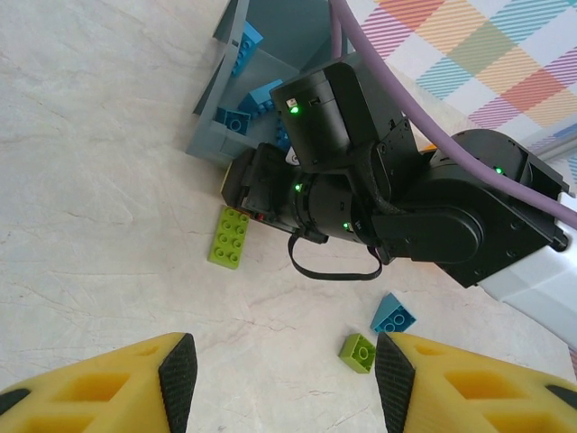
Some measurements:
Q: In this image, is the blue lego @ x=393, y=317 less than 20 cm from the tips of the fingers?
A: no
Q: Right or left: which way to slide the gripper toward the lime green brick @ x=227, y=247? Reply in plain English.
A: Pretty sure it's left.
Q: What advance is still needed to bring the fingertips level with the lime green brick @ x=227, y=247? Round it. Reply in plain English.
A: 25 cm.
